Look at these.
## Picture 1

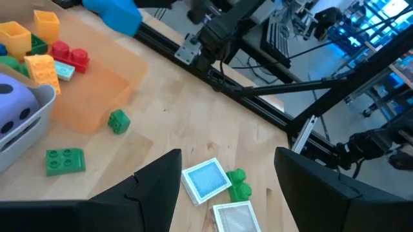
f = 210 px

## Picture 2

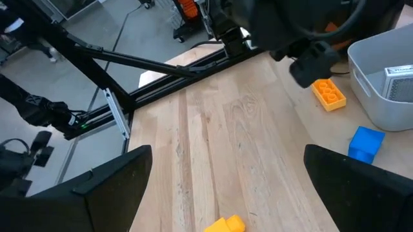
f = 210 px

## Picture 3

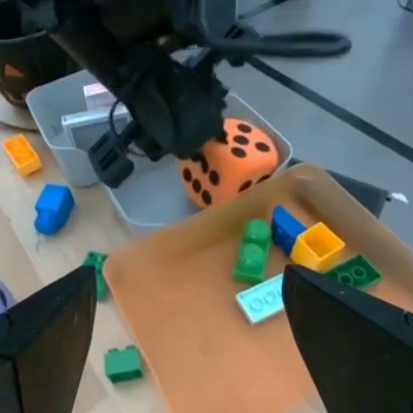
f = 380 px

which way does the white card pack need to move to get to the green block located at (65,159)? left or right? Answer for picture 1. Left.
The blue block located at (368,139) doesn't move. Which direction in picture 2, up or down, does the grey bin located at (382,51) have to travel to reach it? Down.
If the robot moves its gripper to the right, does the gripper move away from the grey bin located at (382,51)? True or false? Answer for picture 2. False.
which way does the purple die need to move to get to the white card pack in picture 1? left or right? Right.
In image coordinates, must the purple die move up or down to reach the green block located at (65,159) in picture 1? Down.
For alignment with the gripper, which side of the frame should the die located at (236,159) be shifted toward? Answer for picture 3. Left.
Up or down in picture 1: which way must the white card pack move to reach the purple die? Up.
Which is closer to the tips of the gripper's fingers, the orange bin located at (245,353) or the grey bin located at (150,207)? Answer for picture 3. The orange bin.
